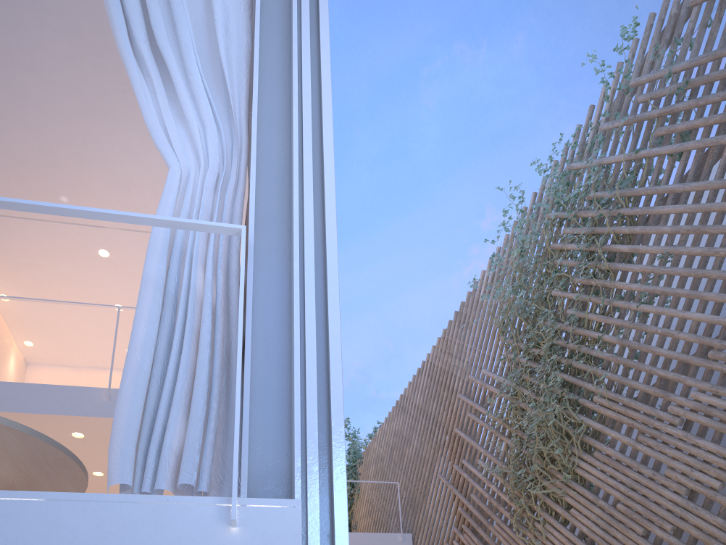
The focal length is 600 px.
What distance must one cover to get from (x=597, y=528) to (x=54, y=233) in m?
3.26

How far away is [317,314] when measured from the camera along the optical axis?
1.10 m

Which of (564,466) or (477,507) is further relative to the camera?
(477,507)

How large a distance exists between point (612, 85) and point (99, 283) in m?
3.03

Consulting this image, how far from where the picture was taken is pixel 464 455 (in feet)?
13.8

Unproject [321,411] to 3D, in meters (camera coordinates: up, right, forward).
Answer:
(-0.21, -0.07, 0.97)

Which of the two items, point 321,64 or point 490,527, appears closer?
point 321,64

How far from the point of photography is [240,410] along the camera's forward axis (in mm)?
1070

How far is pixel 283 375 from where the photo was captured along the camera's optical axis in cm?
106

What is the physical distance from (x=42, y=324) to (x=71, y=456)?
3111 mm

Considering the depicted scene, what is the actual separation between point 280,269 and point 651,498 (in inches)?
77.6

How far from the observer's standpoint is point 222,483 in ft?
3.20

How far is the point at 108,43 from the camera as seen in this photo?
2.95 metres

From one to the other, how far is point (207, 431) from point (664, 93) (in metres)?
2.77

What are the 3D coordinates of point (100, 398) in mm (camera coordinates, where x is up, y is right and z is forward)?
(-569, -1270, 2885)

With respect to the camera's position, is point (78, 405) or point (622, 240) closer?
point (78, 405)

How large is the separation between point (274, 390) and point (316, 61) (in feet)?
2.65

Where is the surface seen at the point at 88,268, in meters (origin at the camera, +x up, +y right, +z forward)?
(0.01, -1.62, 3.81)

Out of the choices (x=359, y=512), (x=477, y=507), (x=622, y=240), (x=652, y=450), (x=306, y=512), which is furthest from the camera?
(x=359, y=512)

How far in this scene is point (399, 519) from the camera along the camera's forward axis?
202 inches

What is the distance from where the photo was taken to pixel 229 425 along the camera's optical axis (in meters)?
1.05

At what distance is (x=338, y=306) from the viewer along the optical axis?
1.09 meters

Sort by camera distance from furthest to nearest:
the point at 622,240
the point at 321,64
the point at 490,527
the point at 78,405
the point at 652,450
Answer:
the point at 490,527, the point at 622,240, the point at 78,405, the point at 652,450, the point at 321,64
